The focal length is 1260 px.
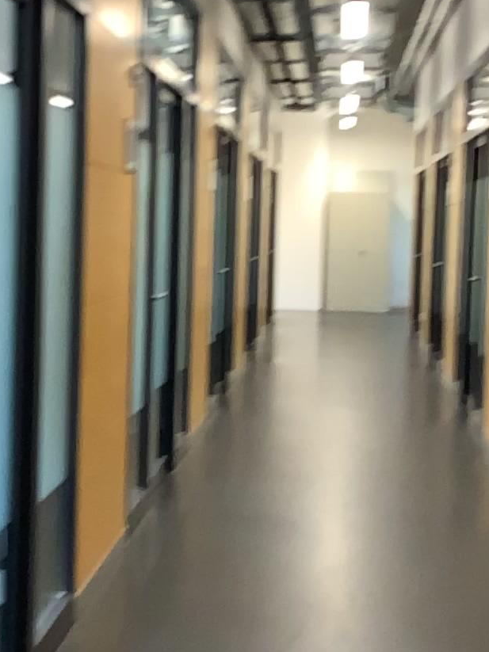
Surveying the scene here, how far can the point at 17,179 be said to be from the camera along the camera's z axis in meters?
3.48

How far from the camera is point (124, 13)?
486 centimetres

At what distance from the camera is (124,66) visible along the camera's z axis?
4.86m

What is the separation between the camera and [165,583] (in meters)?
4.79

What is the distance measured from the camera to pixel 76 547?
448 cm
